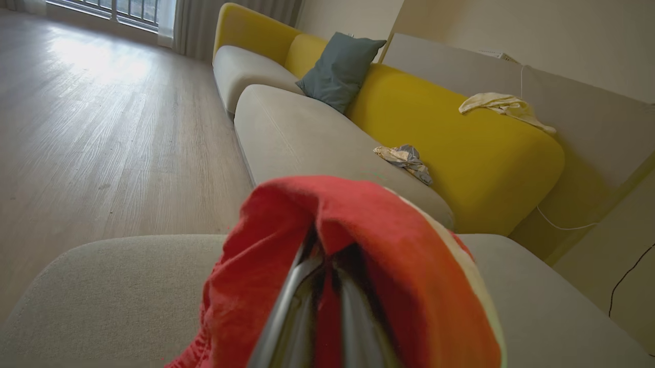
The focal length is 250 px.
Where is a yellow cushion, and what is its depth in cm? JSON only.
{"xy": [492, 159], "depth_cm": 79.4}
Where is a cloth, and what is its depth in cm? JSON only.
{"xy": [508, 105], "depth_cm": 88.1}
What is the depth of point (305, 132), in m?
0.864
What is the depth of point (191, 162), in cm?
110.3
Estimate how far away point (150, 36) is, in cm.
258.0
